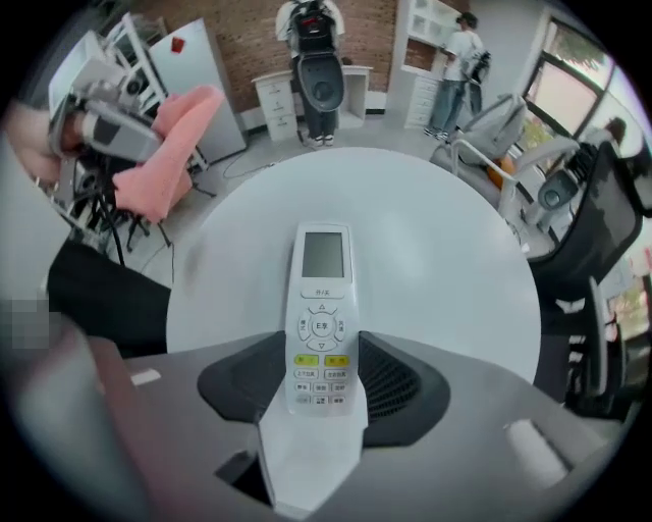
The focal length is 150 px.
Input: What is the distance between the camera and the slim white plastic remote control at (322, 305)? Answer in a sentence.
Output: The camera sees the slim white plastic remote control at (322, 305) at a depth of 11.1 centimeters.
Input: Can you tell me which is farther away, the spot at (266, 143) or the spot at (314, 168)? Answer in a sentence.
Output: Of the pair the spot at (266, 143) and the spot at (314, 168), the one farther out is the spot at (266, 143).
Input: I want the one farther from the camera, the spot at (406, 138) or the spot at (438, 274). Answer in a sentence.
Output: Comparing how far the spot at (406, 138) and the spot at (438, 274) are from the camera, the farther is the spot at (406, 138).
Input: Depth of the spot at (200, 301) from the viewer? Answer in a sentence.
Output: The spot at (200, 301) lies at roughly 14.5 centimeters from the camera.
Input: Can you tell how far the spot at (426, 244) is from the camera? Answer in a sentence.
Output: From the viewpoint of this photo, the spot at (426, 244) is 16.3 centimeters away.
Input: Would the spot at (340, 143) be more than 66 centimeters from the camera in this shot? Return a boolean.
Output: True
